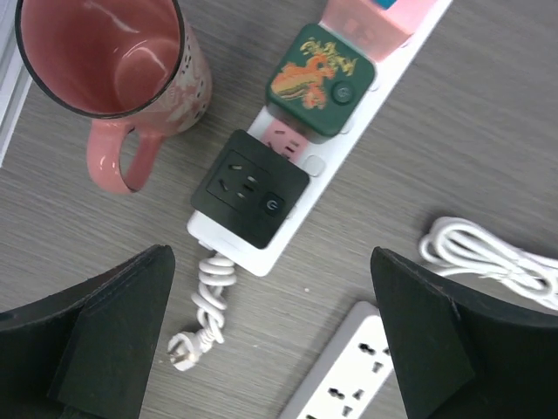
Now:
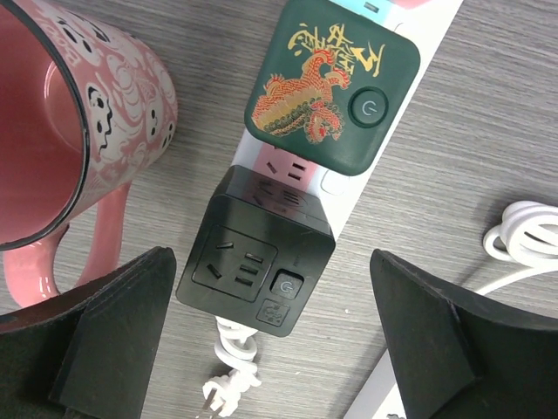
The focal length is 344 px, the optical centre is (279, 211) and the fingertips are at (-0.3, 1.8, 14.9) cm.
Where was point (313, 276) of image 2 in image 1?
[291, 200]
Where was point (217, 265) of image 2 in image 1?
[226, 181]
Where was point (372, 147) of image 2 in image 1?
[341, 119]
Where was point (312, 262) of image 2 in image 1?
[292, 189]
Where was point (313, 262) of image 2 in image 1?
[293, 189]
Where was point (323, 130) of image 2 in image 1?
[313, 101]
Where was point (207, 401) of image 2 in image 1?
[171, 352]
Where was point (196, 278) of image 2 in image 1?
[209, 189]
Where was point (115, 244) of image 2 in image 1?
[147, 170]
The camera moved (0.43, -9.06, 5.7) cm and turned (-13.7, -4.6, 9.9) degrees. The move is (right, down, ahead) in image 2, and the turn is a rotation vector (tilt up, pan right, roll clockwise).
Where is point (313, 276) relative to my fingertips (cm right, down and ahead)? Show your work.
Match in image 1: (291, 200)
Lens distortion: small
Corrected for the turn = (291, 200) rotated by (13.7, 4.6, -9.9) degrees = (310, 111)
Disparity in y = 111 − 276 = -165 px
Pixels from centre = 111 − 211 = -100 px
Depth = (focal length × move down − pixels from centre × move ahead) / disparity = (344 × (-9.06) − (-100) × 5.7) / (-165) = (-3116.64 − (-570)) / (-165) = -2546.64 / (-165) = 15.4 cm
Right of the camera = (x − centre x) × depth / focal length = (313 − 279) × 15.4 / 344 = 1.5 cm
Down from the camera = (y − centre y) × depth / focal length = (276 − 211) × 15.4 / 344 = 2.9 cm
From the fingertips = (right, down, depth) − fingertips = (1.5, 2.9, 15.4) − (-0.3, 1.8, 14.9) = (1.8, 1.1, 0.5) cm
Between the fingers? maybe
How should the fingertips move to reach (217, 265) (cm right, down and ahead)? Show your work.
Match in image 1: (226, 181)
Lens distortion: small
Corrected for the turn = (226, 181) rotated by (13.7, 4.6, -9.9) degrees = (240, 104)
Disparity in y = 104 − 265 = -161 px
Pixels from centre = 104 − 211 = -107 px
Depth = (focal length × move down − pixels from centre × move ahead) / disparity = (344 × (-9.06) − (-107) × 5.7) / (-161) = (-3116.64 − (-609.9)) / (-161) = -2506.74 / (-161) = 15.6 cm
Right of the camera = (x − centre x) × depth / focal length = (217 − 279) × 15.6 / 344 = -2.8 cm
Down from the camera = (y − centre y) × depth / focal length = (265 − 211) × 15.6 / 344 = 2.4 cm
From the fingertips = (right, down, depth) − fingertips = (-2.8, 2.4, 15.6) − (-0.3, 1.8, 14.9) = (-2.5, 0.6, 0.7) cm
Between the fingers? maybe
